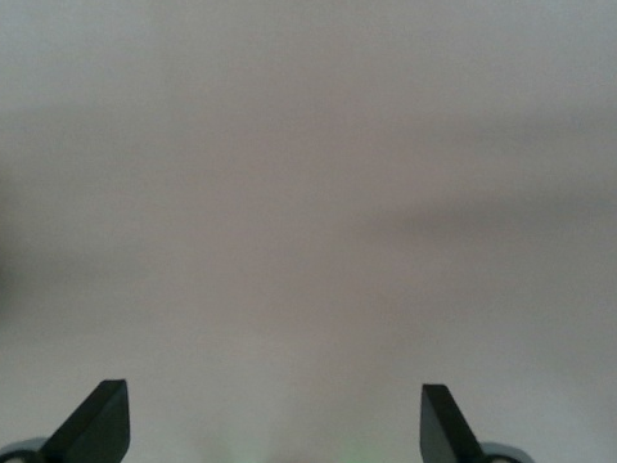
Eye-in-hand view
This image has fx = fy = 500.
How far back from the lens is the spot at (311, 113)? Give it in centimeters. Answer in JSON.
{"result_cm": 51.5}

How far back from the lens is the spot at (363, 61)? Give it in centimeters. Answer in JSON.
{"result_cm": 49.7}

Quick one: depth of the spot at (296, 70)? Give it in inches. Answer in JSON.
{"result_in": 19.6}

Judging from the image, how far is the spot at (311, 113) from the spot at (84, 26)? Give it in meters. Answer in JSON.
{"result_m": 0.238}

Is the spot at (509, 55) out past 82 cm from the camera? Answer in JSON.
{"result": false}

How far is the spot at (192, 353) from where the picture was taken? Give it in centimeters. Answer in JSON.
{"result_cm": 61.9}

